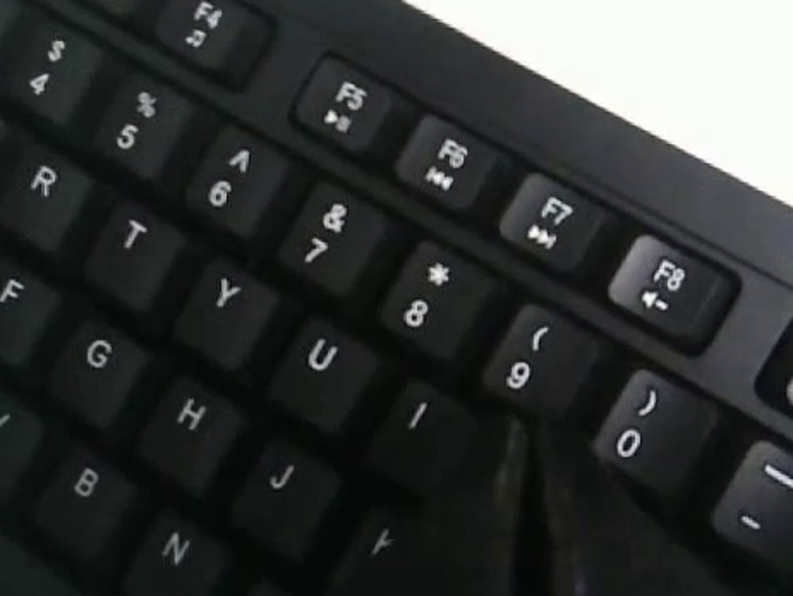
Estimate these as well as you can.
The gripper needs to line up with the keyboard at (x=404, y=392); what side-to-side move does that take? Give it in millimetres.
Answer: Just about 19 millimetres to the left.
